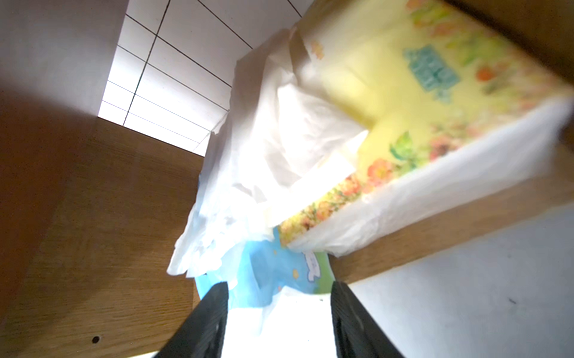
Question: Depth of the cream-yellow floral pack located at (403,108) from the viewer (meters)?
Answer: The depth is 0.059 m.

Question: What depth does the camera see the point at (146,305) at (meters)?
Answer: Somewhere near 0.209 m.

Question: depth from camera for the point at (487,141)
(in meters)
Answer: 0.049 m or so.

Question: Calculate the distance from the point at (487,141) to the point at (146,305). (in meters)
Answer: That's roughly 0.281 m.

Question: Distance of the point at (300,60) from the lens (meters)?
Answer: Looks like 0.089 m.

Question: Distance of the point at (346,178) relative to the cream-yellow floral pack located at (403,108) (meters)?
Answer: Straight line: 0.025 m.

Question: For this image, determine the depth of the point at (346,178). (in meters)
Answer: 0.067 m or so.

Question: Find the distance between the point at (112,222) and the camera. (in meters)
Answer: Maybe 0.226 m.

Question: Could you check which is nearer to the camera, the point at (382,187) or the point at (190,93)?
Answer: The point at (382,187) sits closer.

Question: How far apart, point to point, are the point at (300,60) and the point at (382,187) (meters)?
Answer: 0.062 m or so.

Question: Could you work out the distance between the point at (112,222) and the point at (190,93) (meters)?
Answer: Best guess: 0.286 m.

